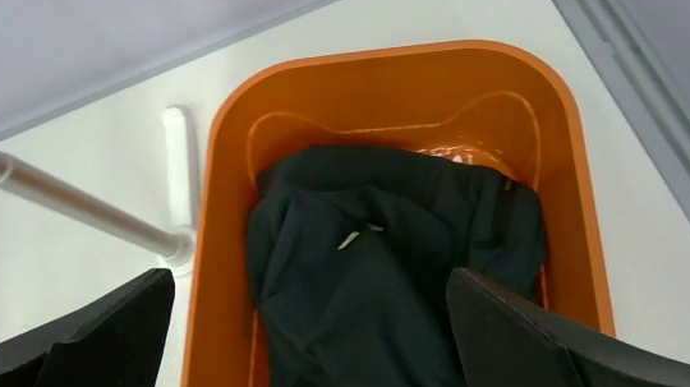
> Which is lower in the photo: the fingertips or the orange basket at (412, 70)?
the fingertips
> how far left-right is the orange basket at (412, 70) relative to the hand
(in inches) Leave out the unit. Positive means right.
3.2
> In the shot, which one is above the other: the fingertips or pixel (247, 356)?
the fingertips
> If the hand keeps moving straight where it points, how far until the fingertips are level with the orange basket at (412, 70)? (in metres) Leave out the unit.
0.268
